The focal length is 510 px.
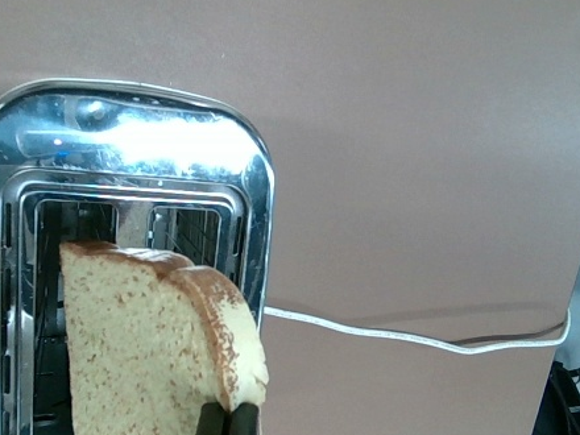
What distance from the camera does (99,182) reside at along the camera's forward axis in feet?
0.773

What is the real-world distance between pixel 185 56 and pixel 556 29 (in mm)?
395

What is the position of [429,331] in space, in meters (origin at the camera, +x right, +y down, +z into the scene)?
(0.156, 0.129, 0.577)

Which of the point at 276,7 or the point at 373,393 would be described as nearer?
the point at 276,7

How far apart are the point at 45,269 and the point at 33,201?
0.035m

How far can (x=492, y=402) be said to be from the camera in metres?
0.646

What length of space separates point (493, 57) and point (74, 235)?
1.493ft

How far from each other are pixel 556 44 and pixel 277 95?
320 millimetres

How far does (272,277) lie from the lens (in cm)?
48.6

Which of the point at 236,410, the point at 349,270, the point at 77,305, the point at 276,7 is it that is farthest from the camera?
the point at 349,270

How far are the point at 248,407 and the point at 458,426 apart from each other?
0.568 m

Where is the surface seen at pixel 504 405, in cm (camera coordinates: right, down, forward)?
(27.5, 24.2, 65.5)

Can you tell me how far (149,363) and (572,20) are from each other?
580 mm

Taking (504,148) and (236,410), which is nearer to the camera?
(236,410)

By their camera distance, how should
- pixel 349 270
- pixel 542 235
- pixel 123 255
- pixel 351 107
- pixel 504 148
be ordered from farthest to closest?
1. pixel 542 235
2. pixel 504 148
3. pixel 349 270
4. pixel 351 107
5. pixel 123 255

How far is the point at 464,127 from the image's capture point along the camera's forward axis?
53.6cm

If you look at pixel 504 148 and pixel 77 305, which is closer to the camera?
pixel 77 305

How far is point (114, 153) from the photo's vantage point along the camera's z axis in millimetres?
235

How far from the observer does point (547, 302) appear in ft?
2.110

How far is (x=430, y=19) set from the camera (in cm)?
49.4

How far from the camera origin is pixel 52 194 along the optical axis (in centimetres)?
22.9

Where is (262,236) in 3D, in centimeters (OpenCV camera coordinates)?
(-1.5, 1.1, 27.6)

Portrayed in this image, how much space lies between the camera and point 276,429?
1.723 ft
